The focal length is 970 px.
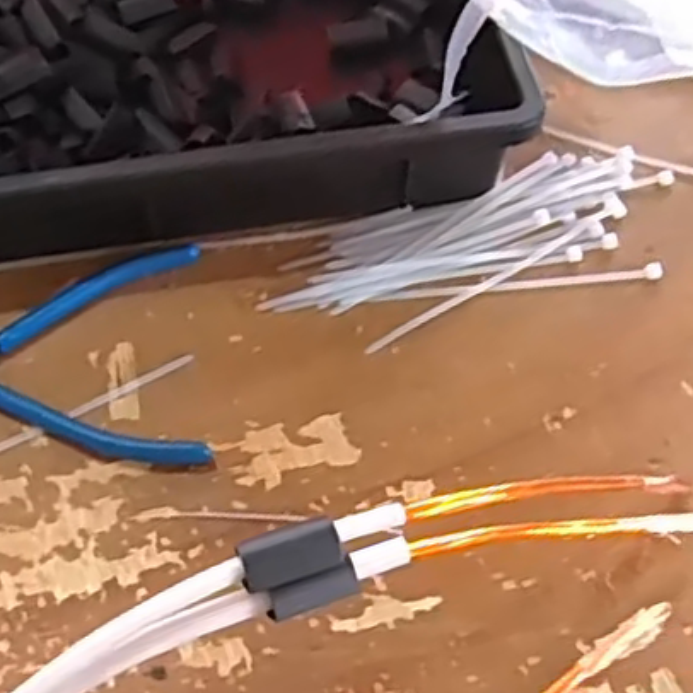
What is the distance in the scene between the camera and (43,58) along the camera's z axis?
1.632 ft

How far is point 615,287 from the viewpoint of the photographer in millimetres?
469

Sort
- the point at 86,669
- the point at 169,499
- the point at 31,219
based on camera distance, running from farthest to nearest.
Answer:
the point at 31,219 > the point at 169,499 > the point at 86,669

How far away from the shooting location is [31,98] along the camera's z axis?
49.9 cm

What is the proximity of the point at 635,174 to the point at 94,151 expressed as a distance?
271 millimetres

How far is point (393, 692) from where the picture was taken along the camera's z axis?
364 mm

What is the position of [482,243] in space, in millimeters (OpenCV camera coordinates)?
(64, -49, 478)

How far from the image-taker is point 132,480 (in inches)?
16.14

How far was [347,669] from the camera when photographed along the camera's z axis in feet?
1.21

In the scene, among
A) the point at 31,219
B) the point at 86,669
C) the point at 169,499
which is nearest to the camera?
the point at 86,669

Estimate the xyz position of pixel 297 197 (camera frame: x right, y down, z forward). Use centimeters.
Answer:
(-2.4, -7.0, 45.9)

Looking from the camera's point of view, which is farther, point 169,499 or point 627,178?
point 627,178

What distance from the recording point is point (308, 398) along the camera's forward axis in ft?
1.42

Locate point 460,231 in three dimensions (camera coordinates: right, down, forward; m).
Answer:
(0.054, -0.056, 0.483)

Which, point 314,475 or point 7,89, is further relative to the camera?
point 7,89

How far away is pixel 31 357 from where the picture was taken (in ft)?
1.45

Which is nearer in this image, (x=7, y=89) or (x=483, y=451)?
(x=483, y=451)

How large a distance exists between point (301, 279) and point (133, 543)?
15.1cm

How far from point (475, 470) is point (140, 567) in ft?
0.48

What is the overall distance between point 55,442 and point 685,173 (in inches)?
13.23

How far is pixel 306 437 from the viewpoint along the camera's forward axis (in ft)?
1.39

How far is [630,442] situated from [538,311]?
7.5 cm

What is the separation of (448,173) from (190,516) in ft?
0.66
